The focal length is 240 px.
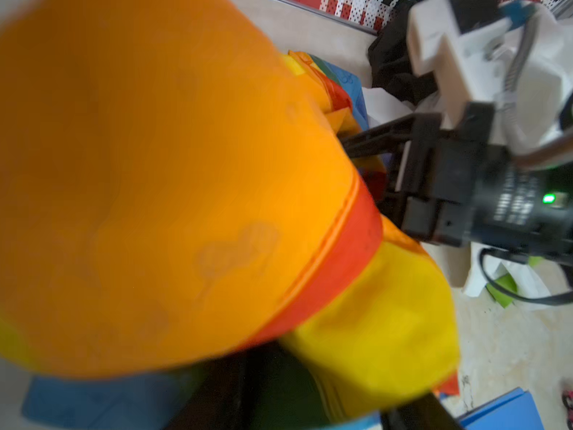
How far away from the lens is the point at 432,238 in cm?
11.1

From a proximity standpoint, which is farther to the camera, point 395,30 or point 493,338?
point 395,30

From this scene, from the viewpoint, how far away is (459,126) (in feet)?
0.361

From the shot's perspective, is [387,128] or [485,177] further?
[387,128]

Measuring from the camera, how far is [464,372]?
23.8 centimetres

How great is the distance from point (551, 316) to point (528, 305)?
0.060 m

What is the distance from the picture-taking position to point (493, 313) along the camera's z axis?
0.282 meters

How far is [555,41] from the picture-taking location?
8.16 inches

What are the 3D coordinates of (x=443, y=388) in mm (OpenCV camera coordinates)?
(134, 138, 196)

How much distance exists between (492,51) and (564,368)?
408 millimetres

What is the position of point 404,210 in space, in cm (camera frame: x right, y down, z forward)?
(6.4, -0.2, 12.5)

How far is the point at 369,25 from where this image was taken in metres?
0.477

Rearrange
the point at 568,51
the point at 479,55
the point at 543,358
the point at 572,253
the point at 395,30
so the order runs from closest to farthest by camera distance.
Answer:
the point at 572,253
the point at 479,55
the point at 568,51
the point at 543,358
the point at 395,30

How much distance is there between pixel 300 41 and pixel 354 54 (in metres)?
0.098

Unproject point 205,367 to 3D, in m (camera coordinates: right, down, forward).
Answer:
(-0.023, 0.042, 0.075)

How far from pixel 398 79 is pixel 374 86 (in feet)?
0.177

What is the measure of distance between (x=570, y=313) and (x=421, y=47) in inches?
18.77

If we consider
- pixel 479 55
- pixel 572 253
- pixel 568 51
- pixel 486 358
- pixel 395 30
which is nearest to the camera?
pixel 572 253

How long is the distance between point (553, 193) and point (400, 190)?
69 mm

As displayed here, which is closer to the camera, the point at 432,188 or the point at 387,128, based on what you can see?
the point at 432,188

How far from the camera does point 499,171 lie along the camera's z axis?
108 mm

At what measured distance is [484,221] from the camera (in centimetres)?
11.5

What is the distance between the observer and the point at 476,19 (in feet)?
0.414
